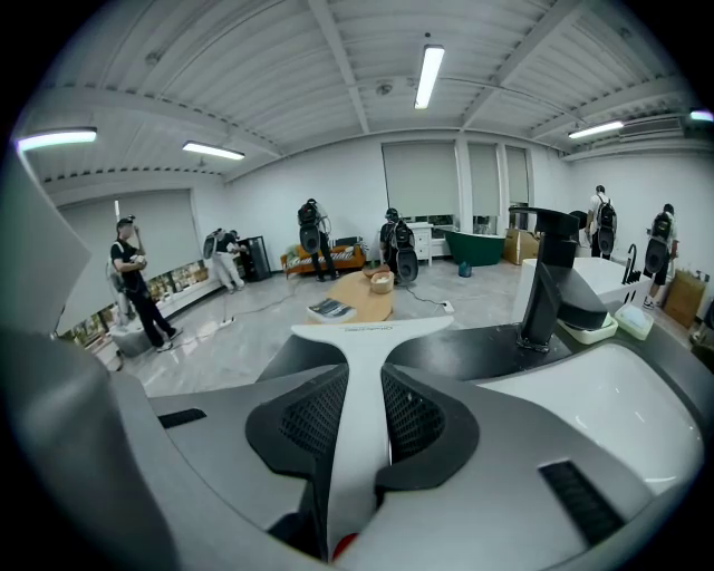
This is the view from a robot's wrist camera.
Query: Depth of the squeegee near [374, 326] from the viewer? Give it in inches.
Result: 5.3 inches
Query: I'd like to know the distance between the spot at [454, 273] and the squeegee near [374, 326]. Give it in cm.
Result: 273.9 centimetres
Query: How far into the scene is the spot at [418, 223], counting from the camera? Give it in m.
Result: 3.015 metres
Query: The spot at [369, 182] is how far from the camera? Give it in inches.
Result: 121.6 inches
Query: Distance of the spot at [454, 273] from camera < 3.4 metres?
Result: Yes
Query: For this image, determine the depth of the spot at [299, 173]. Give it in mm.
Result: 3106 millimetres
